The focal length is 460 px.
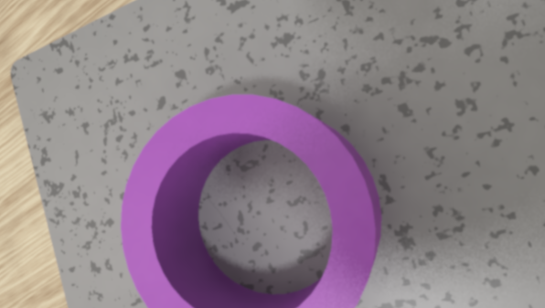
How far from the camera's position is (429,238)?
0.209 metres

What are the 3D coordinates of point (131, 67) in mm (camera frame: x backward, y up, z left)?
(-252, 48, 78)

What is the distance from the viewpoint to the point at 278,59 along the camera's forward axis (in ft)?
0.755

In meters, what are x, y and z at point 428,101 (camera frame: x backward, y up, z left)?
(-0.211, 0.023, -0.068)

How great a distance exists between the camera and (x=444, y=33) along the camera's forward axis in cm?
21.0

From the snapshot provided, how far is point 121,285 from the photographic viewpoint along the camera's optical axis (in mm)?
250

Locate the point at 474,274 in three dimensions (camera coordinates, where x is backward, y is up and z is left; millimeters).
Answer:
(-204, -52, -86)

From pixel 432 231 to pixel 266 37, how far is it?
120mm

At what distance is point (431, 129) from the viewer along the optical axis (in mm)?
211

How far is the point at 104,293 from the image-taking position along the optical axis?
25.3 centimetres

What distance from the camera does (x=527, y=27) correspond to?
20.2 cm

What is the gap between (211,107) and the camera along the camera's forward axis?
0.613 feet

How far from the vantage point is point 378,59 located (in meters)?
0.218
